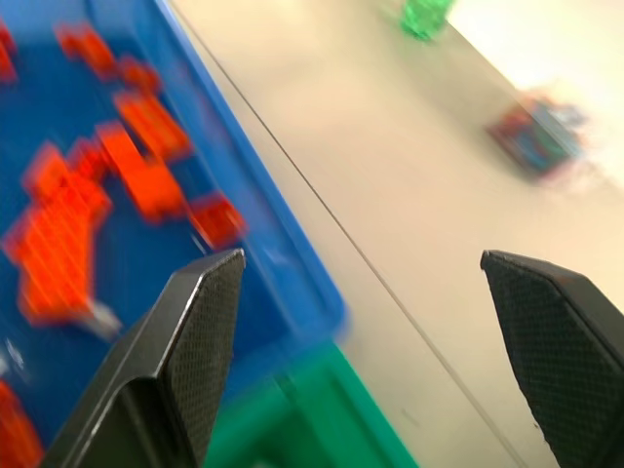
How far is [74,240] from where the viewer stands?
0.758 feet

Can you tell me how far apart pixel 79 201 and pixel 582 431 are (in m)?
0.277

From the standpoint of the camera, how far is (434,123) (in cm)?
43.3

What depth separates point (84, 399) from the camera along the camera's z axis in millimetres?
56

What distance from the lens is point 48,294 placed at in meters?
0.206

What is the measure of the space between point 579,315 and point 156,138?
0.976ft

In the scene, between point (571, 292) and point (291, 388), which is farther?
point (291, 388)

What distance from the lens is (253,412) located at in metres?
0.168

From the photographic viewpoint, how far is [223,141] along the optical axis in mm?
267

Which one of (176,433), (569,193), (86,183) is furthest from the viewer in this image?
(569,193)

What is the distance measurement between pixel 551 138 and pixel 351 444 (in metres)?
0.401

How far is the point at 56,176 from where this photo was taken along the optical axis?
259mm

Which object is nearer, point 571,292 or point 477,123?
point 571,292

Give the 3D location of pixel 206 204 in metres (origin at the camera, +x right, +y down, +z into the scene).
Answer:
(-0.074, -0.021, 0.280)

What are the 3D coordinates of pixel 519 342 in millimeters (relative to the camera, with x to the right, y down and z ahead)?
(47, 24, 85)

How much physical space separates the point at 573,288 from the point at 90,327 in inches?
8.96

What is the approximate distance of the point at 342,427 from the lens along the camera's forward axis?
195mm

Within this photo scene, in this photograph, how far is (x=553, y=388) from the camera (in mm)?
72

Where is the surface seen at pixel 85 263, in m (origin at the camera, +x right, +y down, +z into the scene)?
(-0.130, 0.018, 0.223)

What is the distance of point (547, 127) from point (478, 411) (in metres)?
0.317

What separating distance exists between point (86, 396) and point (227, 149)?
22.6 centimetres

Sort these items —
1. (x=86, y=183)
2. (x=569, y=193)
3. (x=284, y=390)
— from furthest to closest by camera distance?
(x=569, y=193) > (x=86, y=183) > (x=284, y=390)

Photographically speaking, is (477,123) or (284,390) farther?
(477,123)
